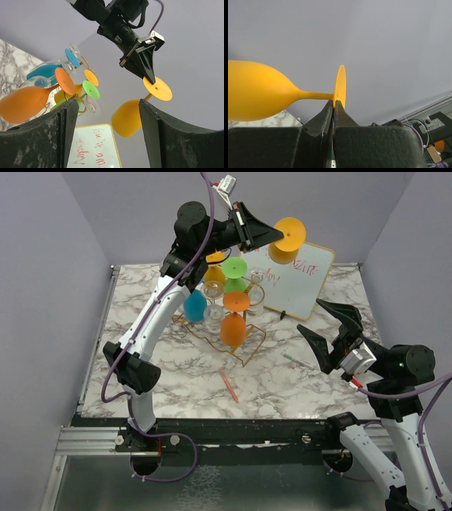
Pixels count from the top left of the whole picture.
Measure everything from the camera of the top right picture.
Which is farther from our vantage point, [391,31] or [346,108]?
[346,108]

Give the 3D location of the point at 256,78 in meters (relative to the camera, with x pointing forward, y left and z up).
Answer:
(0.147, 0.091, 0.008)

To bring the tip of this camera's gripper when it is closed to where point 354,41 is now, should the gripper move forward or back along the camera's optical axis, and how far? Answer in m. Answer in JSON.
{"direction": "forward", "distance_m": 0.454}

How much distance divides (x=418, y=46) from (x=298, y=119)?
0.76 meters

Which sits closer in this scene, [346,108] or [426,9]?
[426,9]

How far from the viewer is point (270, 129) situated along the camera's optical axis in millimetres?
34

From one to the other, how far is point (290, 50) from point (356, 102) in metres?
0.45

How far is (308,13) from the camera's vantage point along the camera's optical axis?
558mm

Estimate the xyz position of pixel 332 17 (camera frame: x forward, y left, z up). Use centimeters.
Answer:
(55.8, 3.4, 28.0)

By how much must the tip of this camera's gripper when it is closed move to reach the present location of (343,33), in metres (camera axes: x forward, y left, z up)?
(0.441, -0.016, 0.241)

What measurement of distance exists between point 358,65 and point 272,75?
53.7 cm

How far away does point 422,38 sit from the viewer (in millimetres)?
575

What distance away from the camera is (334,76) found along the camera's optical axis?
702mm

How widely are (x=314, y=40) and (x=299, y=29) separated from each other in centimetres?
7.8

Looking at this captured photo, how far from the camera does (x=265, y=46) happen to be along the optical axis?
0.65 meters

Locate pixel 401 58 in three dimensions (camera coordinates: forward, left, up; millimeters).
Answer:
(628, -276, 126)

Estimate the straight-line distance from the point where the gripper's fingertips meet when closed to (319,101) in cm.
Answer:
66.7

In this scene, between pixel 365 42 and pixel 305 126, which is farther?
pixel 365 42

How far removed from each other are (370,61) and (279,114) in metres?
0.55

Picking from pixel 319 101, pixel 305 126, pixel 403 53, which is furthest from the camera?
pixel 319 101

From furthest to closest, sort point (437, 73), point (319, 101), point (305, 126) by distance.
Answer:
point (319, 101)
point (437, 73)
point (305, 126)

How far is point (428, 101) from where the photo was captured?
0.75m

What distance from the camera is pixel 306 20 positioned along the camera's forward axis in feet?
1.88

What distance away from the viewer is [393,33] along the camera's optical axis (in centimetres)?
57.4

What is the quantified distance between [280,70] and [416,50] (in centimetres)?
66.1

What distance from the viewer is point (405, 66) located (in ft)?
2.12

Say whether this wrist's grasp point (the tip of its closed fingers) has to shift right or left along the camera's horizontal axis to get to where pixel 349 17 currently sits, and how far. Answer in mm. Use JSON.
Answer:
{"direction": "right", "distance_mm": 40}
